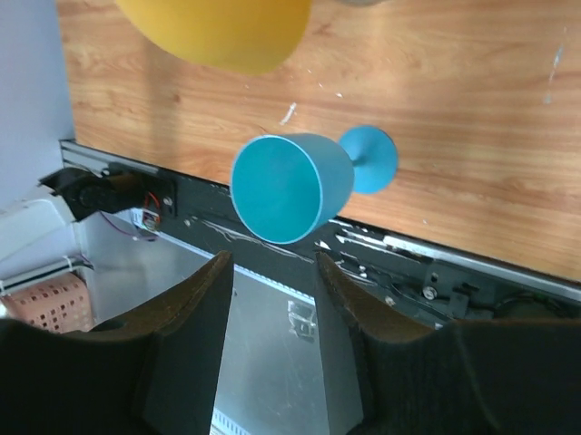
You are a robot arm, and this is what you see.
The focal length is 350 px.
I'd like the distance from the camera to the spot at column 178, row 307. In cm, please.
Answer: 8.7 centimetres
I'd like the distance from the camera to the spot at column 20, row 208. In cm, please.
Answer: 47.8 centimetres
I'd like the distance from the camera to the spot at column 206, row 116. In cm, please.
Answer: 51.4 centimetres
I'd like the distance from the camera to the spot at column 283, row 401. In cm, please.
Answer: 58.0 centimetres
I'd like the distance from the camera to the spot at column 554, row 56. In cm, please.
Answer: 27.5 centimetres
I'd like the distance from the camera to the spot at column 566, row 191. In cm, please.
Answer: 29.2 centimetres
